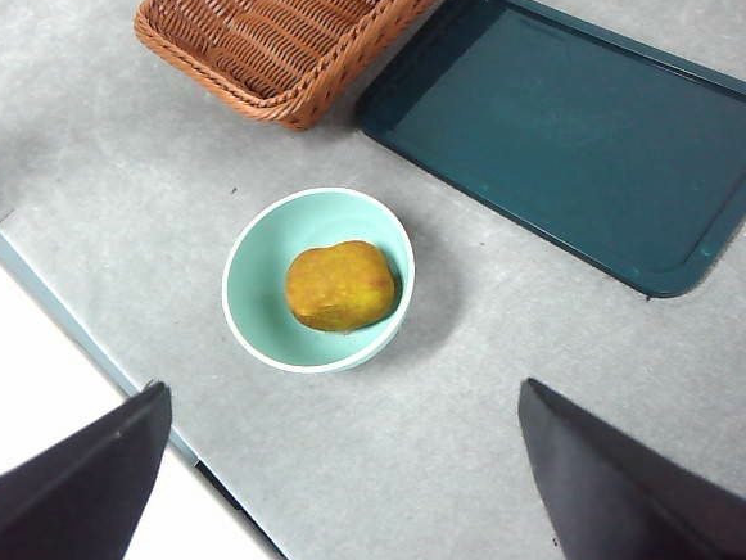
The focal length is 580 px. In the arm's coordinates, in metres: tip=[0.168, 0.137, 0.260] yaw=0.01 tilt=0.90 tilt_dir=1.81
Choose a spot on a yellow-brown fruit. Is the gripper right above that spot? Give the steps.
Yellow-brown fruit: at (340, 285)
Going straight down, the gripper lands at: (459, 509)
Gap right in the picture ~ -0.055 m
Gap up in the picture ~ 0.121 m
Picture right, in the arm's axes = (cos(yaw), sin(yaw)) = (cos(0.01), sin(0.01)) = (1.000, 0.010)
Picture up, in the arm's axes = (-sin(yaw), cos(yaw)) = (-0.010, 1.000)
Move = gap right * picture right + gap up * picture up = -0.055 * (1.000, 0.010) + 0.121 * (-0.010, 1.000) = (-0.056, 0.120) m
Target = tip + move = (0.168, 0.137) + (-0.056, 0.120) = (0.112, 0.257) m
Distance to move = sqrt((-0.056)**2 + 0.120**2) = 0.132 m
Lined up (within 0.02 m)? 0.132 >= 0.02, so no
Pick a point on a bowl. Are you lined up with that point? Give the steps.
Bowl: at (245, 326)
Going straight down, the gripper lands at: (459, 509)
Gap right in the picture ~ -0.117 m
Gap up in the picture ~ 0.102 m
Picture right, in the arm's axes = (cos(yaw), sin(yaw)) = (cos(0.01), sin(0.01)) = (1.000, 0.010)
Picture up, in the arm's axes = (-sin(yaw), cos(yaw)) = (-0.010, 1.000)
Move = gap right * picture right + gap up * picture up = -0.117 * (1.000, 0.010) + 0.102 * (-0.010, 1.000) = (-0.118, 0.101) m
Target = tip + move = (0.168, 0.137) + (-0.118, 0.101) = (0.050, 0.238) m
Distance to move = sqrt((-0.118)**2 + 0.101**2) = 0.155 m
Lined up (within 0.02 m)? 0.155 >= 0.02, so no
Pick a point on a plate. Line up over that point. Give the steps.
Plate: at (552, 135)
Going straight down, the gripper lands at: (459, 509)
Gap right in the picture ~ 0.086 m
Gap up in the picture ~ 0.238 m
Picture right, in the arm's axes = (cos(yaw), sin(yaw)) = (cos(0.01), sin(0.01)) = (1.000, 0.010)
Picture up, in the arm's axes = (-sin(yaw), cos(yaw)) = (-0.010, 1.000)
Move = gap right * picture right + gap up * picture up = 0.086 * (1.000, 0.010) + 0.238 * (-0.010, 1.000) = (0.084, 0.239) m
Target = tip + move = (0.168, 0.137) + (0.084, 0.239) = (0.252, 0.376) m
Distance to move = sqrt(0.084**2 + 0.239**2) = 0.253 m
Lined up before moving (within 0.02 m)? 0.253 >= 0.02, so no
